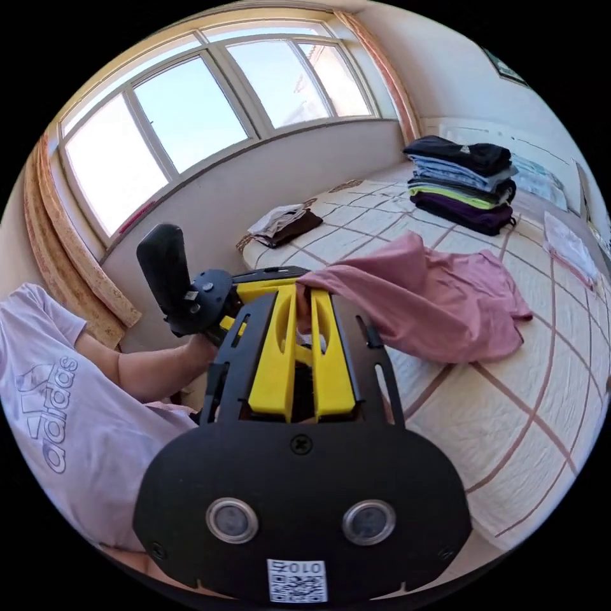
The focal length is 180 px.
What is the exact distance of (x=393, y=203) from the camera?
65.4 cm

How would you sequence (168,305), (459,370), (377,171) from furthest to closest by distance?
(377,171)
(459,370)
(168,305)

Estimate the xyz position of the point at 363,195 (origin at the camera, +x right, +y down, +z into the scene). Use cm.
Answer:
(31.7, -65.1, 84.3)

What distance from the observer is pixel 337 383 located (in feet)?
0.221

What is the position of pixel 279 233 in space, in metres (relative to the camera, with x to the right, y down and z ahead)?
(-0.110, -0.321, 0.688)

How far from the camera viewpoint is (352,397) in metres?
0.063

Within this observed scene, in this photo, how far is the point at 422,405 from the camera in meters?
0.214

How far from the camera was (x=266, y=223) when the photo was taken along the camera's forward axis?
66.8 centimetres

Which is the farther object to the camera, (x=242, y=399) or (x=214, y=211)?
(x=214, y=211)

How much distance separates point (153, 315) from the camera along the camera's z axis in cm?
103.7

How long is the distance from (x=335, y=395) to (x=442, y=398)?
0.829ft

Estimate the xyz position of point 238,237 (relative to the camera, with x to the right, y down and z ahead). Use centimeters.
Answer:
(-44.2, -49.1, 106.3)

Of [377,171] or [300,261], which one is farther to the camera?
[377,171]

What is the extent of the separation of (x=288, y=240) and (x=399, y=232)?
1.415 ft

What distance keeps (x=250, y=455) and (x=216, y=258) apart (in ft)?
4.072

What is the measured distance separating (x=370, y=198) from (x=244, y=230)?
2.572ft

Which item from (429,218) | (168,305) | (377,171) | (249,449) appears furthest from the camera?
(377,171)

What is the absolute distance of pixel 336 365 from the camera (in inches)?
2.90

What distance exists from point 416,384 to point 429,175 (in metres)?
0.714

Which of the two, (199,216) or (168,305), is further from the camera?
(199,216)

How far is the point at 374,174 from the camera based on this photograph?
1.133 meters

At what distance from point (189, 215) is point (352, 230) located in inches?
37.42

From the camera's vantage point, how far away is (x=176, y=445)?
0.130ft
